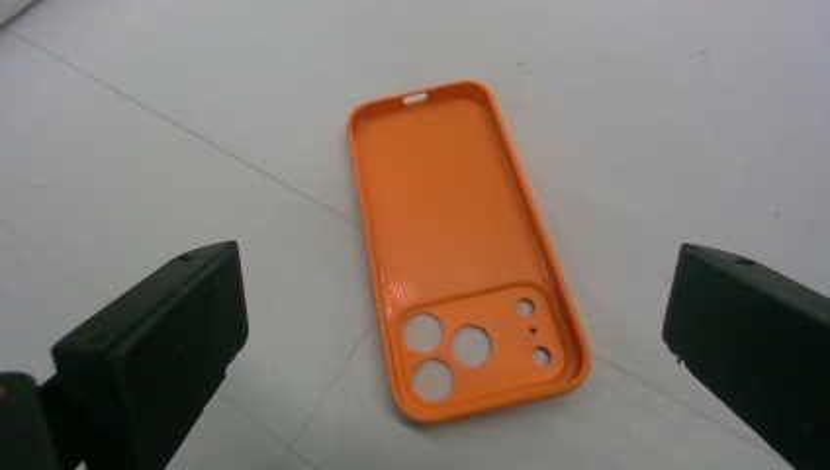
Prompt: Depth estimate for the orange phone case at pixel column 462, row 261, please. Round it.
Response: approx. 19 cm

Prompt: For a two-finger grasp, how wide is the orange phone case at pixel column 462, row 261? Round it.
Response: approx. 8 cm

